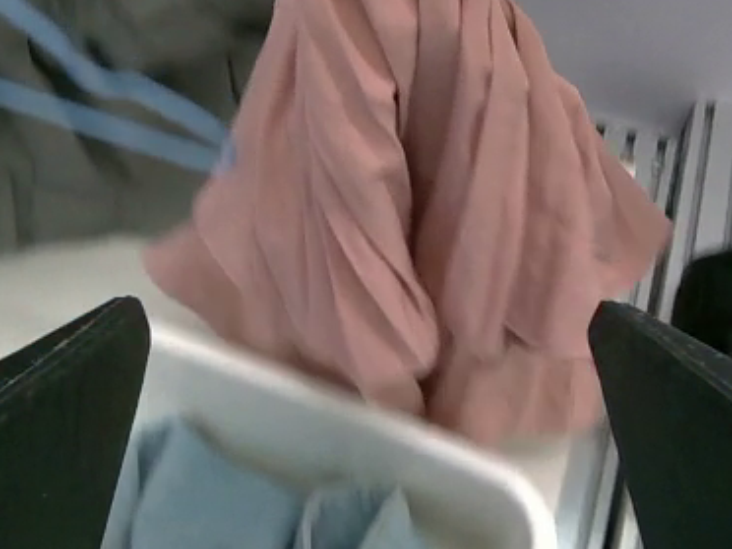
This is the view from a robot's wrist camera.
Say the depth of the spot at column 422, row 180.
11.0 inches or so.

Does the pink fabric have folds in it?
Yes, it does.

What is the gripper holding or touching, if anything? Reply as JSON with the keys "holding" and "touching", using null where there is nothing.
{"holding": null, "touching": null}

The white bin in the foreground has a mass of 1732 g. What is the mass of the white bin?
1732 g

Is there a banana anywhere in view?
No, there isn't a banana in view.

